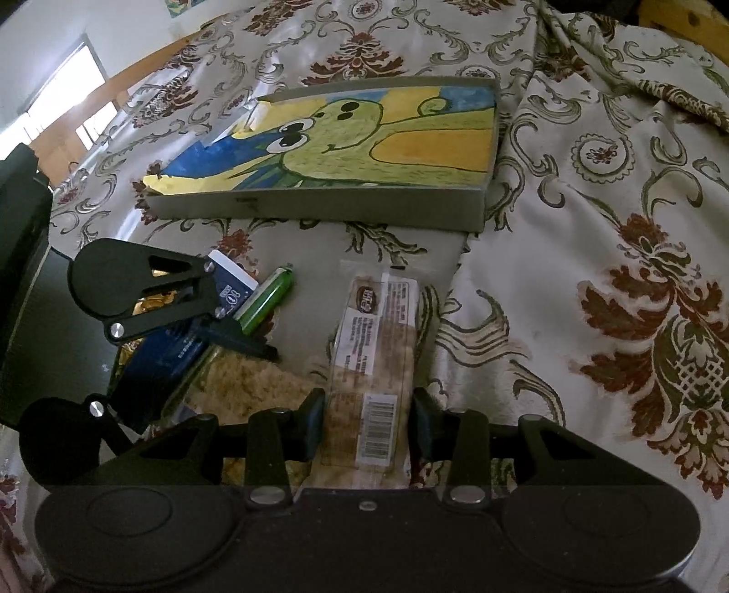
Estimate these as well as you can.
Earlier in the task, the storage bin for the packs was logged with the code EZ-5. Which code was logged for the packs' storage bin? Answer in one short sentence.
The storage bin's code was EZ-5.
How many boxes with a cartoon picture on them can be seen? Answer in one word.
One
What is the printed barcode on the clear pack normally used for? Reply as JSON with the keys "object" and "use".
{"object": "barcode", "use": "scanning to identify the product"}
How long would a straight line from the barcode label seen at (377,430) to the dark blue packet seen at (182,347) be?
152 millimeters.
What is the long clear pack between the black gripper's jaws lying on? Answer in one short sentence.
It is lying on a pale cloth with a floral pattern.
